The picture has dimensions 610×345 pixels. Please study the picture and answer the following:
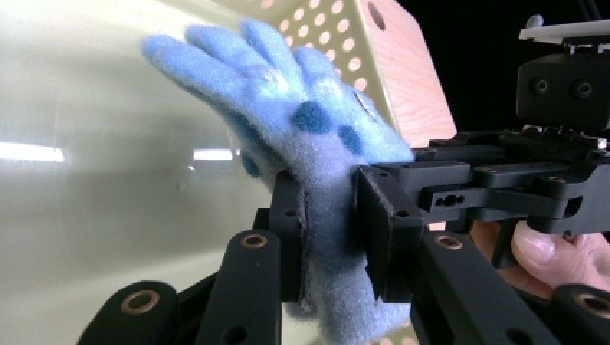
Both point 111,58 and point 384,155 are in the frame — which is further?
point 111,58

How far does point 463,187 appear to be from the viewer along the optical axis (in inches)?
4.73

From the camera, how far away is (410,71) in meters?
0.539

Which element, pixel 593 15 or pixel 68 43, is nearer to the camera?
pixel 68 43

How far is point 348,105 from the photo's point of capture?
0.109 meters

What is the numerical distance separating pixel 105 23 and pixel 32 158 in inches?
3.21

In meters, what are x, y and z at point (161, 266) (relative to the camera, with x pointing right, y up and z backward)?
(-0.069, -0.045, -0.149)

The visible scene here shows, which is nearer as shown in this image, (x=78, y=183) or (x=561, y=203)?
(x=561, y=203)

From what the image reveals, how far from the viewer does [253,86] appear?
96 mm

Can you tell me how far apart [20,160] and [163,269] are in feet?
0.239

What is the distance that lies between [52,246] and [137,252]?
32 millimetres

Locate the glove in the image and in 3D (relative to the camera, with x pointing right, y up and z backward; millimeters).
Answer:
(288, 122), at (-5, 15, -94)

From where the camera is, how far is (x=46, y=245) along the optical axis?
0.120m

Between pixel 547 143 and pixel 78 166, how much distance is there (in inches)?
8.58

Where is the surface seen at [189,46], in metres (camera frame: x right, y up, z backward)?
(-0.038, 0.041, -0.102)

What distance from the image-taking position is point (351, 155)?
4.19 inches

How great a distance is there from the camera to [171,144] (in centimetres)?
17.0

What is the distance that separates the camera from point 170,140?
170 mm
